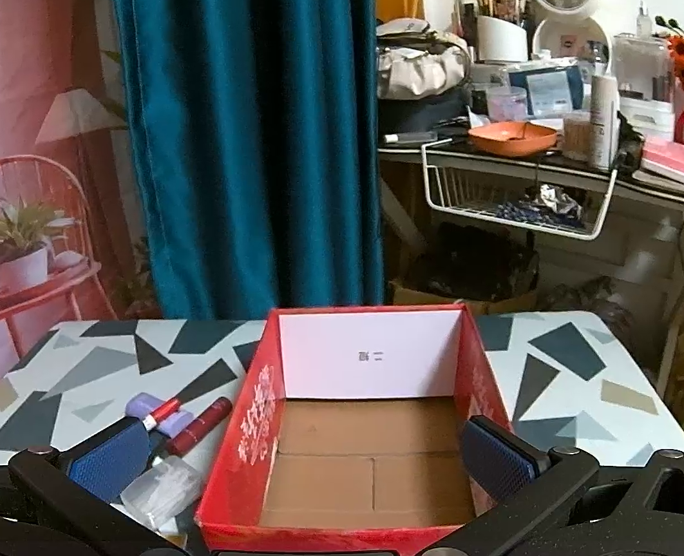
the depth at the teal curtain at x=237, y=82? 661 mm
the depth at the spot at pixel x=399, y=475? 475 mm
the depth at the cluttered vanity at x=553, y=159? 761 mm
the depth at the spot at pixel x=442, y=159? 875 mm
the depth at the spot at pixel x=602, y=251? 1226 mm
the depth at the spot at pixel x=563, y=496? 69 mm
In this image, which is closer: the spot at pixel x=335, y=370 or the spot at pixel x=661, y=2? the spot at pixel x=335, y=370
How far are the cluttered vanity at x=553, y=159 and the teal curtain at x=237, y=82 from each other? 530 mm
